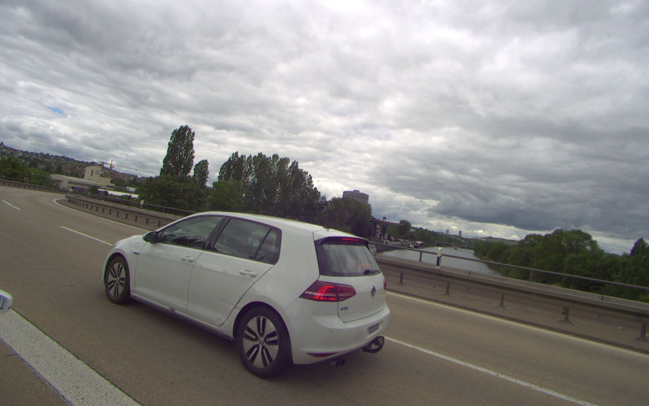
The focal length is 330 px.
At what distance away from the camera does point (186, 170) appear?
65.1m

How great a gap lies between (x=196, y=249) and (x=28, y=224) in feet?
34.8

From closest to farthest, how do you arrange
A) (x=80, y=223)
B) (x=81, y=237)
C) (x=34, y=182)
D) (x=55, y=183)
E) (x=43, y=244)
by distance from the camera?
(x=43, y=244) < (x=81, y=237) < (x=80, y=223) < (x=34, y=182) < (x=55, y=183)

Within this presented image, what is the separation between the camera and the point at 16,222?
35.4 feet

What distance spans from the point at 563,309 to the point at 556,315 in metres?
0.48

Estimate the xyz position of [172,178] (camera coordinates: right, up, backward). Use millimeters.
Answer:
(-27548, 5731, -59912)

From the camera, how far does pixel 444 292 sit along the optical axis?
9338 millimetres

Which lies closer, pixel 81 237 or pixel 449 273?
pixel 449 273

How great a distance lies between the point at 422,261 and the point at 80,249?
9227 millimetres

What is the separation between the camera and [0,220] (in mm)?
10747

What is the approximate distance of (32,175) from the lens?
187 feet

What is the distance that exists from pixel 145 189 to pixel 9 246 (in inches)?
2197

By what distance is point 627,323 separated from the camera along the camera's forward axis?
25.9ft

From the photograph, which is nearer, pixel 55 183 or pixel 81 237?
pixel 81 237

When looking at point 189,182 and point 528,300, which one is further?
point 189,182

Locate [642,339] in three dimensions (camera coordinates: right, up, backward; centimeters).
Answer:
(659, -255, -696)

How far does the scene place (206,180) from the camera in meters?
77.6

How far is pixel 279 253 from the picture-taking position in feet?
12.2

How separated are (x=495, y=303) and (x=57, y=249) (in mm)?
10630

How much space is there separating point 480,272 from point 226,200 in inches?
2629

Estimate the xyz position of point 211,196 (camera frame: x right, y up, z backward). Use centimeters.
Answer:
(-2635, 350, -7666)

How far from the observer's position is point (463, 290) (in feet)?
32.2

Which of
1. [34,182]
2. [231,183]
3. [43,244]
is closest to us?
[43,244]
